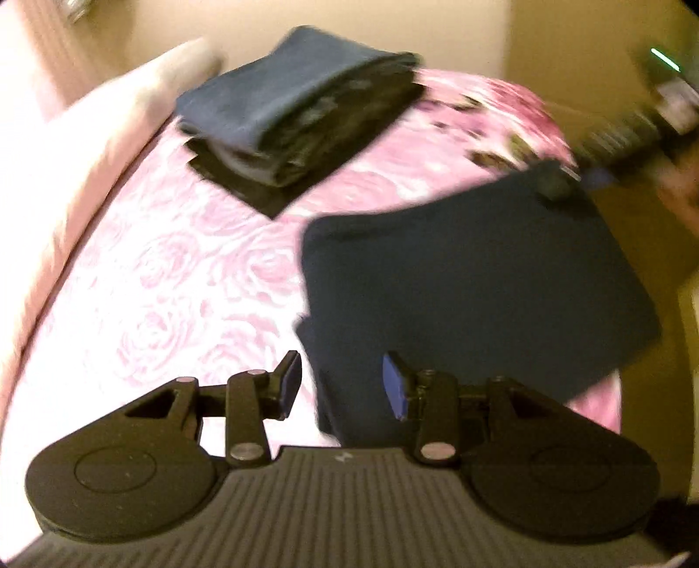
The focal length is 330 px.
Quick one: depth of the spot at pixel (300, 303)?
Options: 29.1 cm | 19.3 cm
29.1 cm
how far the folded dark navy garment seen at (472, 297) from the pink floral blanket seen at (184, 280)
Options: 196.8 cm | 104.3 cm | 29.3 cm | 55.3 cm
29.3 cm
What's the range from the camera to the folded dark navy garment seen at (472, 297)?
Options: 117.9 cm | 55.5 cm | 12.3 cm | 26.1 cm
26.1 cm
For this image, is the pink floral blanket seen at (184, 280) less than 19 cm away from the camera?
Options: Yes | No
No
